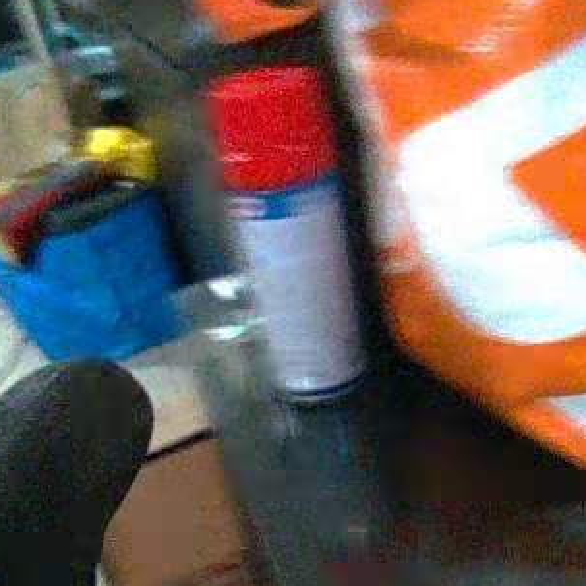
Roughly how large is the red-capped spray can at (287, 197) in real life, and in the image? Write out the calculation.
True size ~ 19.8 cm
Opposite edges: (259, 68), (331, 395)
Size in pixels = sqrt((331 - 259)**2 + (395 - 68)**2) = 335 px
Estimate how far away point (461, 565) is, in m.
0.371
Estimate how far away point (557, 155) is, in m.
0.311
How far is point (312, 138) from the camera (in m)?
0.397
